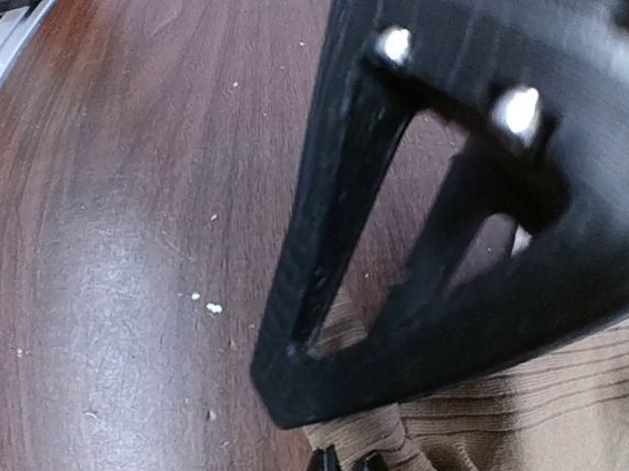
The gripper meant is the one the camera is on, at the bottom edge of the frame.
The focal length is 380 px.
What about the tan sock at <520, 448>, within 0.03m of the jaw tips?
no
